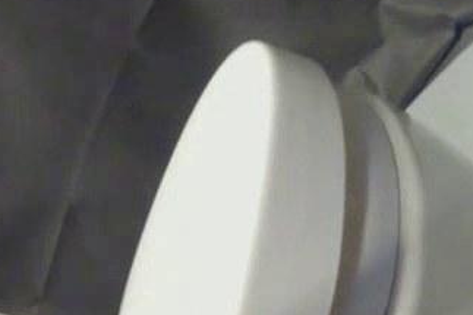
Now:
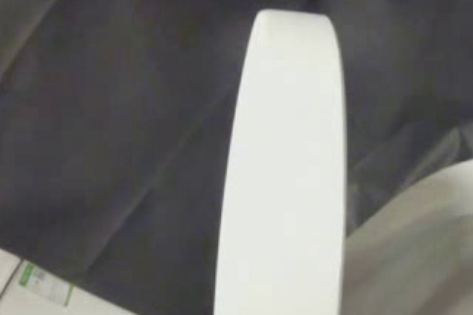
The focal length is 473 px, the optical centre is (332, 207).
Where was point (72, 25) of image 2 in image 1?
out of view
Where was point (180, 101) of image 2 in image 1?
[68, 113]
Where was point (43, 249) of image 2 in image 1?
out of view
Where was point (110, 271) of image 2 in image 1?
[63, 285]
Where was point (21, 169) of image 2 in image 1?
out of view
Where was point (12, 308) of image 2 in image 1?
out of view
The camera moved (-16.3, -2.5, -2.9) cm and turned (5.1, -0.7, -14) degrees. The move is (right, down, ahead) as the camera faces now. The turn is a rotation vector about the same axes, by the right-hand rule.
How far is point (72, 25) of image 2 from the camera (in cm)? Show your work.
In image 1: out of view, so can't triangulate
Estimated depth ≈ 72.2 cm
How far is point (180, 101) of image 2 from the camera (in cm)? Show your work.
In image 1: (68, 113)
Lens distortion: too large to triangulate
Estimated depth ≈ 88.6 cm
